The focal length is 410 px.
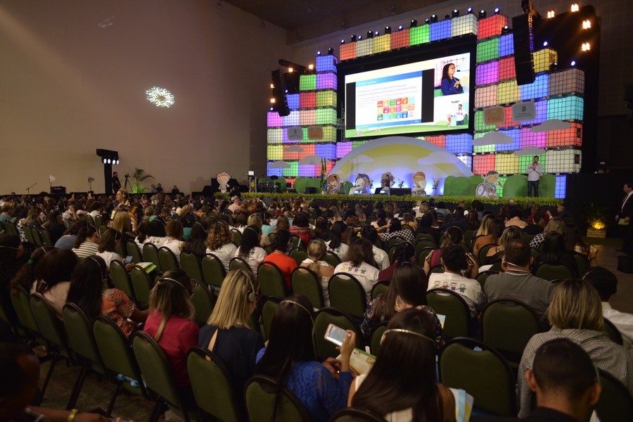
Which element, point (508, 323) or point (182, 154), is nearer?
point (508, 323)

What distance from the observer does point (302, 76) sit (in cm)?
2317

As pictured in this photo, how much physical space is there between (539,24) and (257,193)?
45.7ft

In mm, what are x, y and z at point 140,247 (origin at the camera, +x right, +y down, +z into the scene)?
(-2505, 515, 5855)

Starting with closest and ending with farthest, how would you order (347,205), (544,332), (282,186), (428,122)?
(544,332), (347,205), (428,122), (282,186)

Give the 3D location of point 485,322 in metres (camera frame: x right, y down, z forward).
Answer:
(1.13, 0.74, 2.74)

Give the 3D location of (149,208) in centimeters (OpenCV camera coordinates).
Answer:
(-325, -5, 801)

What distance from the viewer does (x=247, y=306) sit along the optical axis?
2238mm

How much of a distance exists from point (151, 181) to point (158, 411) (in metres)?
19.1

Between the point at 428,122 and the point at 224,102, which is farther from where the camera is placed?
the point at 224,102

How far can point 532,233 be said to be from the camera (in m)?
6.64

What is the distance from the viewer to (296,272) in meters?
3.90

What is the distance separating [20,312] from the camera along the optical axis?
3.30 metres

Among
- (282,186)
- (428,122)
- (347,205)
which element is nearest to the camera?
(347,205)

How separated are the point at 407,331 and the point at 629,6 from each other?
67.1 ft

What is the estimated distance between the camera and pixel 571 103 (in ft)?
48.0

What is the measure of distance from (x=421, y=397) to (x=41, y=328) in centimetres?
290

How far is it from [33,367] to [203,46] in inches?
928

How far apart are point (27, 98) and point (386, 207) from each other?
48.9 feet

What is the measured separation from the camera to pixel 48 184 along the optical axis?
16.8 m

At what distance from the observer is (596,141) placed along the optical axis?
52.7 feet

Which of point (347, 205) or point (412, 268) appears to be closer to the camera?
point (412, 268)

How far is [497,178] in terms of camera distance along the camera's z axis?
16141mm
